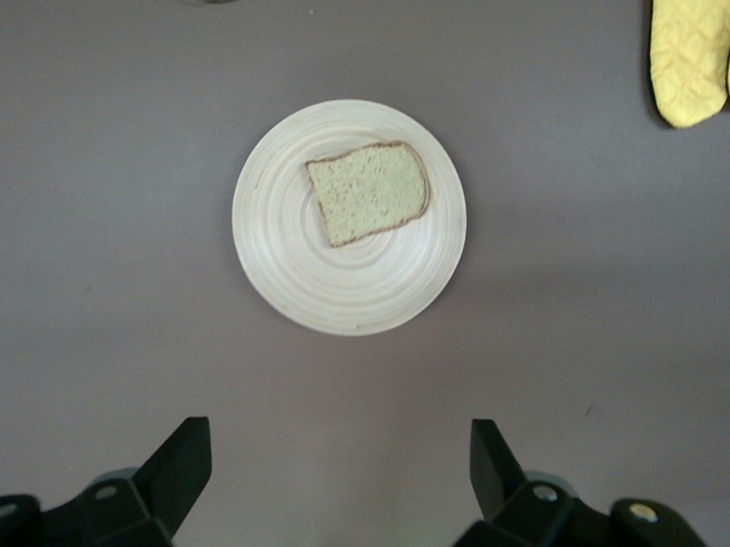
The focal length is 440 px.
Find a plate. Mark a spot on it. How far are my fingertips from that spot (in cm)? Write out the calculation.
Where the fingertips would meet: pixel (340, 445), depth ≈ 16.4 cm
Plate: pixel (363, 287), depth ≈ 61.2 cm
Forward = object depth - fingertip depth = 61.2 - 16.4 = 44.8 cm
Right of the fingertips ≈ 0.3 cm
Down from the fingertips ≈ -4.9 cm
Total distance = sqrt(forward^2 + right^2 + down^2) = sqrt(44.8^2 + 0.3^2 + (-4.9)^2) = 45.1 cm
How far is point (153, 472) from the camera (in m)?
0.116
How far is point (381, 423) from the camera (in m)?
0.667
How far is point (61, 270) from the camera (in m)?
0.620
